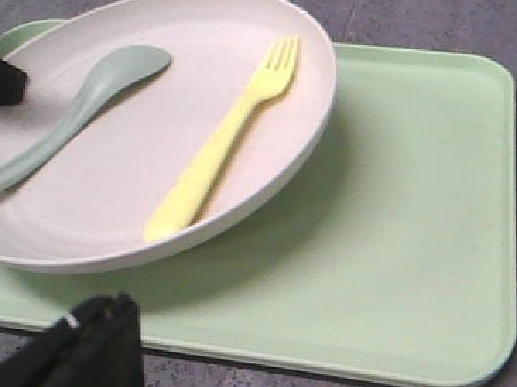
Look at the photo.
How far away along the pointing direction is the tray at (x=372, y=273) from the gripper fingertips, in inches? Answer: 8.2
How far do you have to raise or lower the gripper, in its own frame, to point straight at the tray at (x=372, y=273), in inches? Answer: down 4.3
